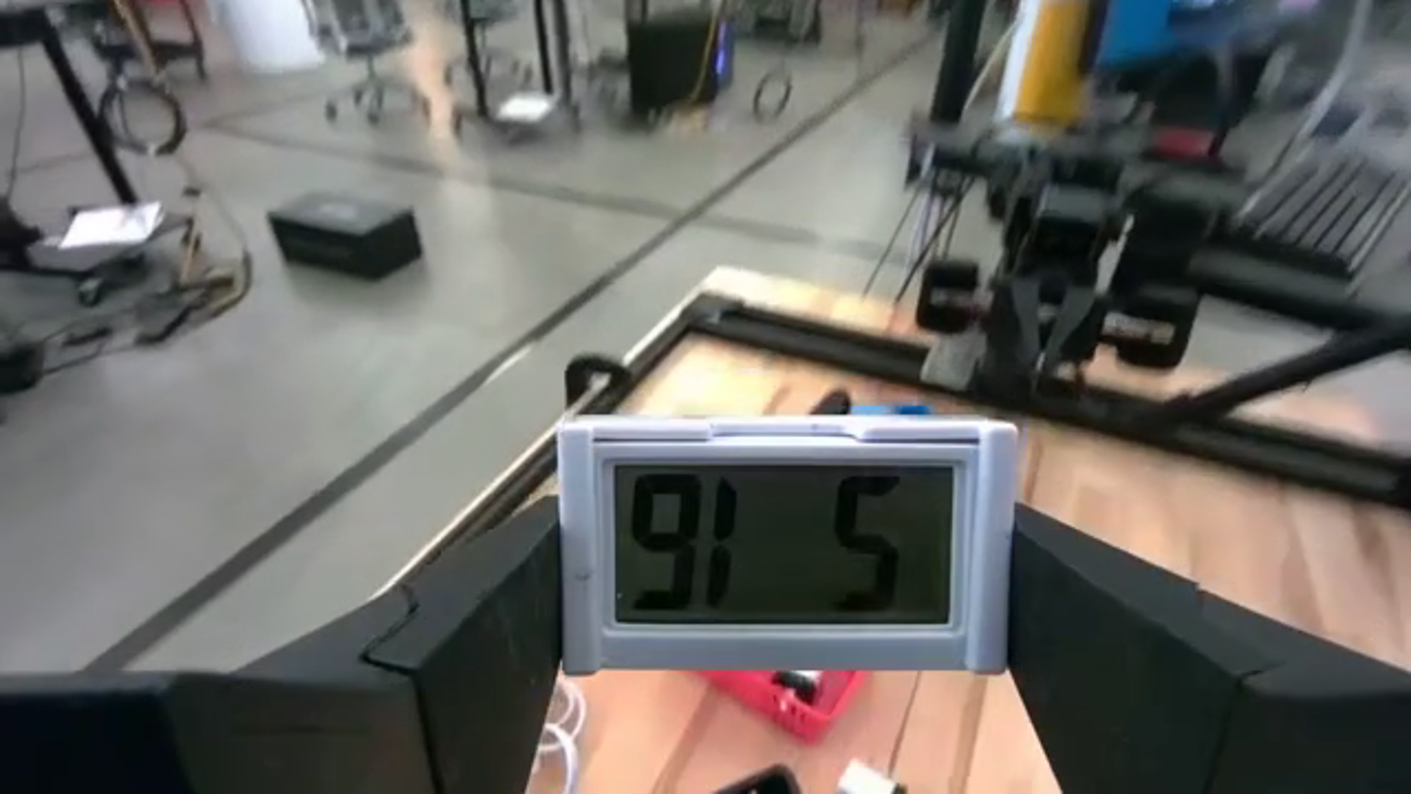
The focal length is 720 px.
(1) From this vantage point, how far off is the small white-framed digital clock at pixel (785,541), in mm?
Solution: approximately 92mm
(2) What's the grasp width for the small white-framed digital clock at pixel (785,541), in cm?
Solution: approximately 3.2cm
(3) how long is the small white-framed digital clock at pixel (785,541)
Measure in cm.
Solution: approximately 5.8cm
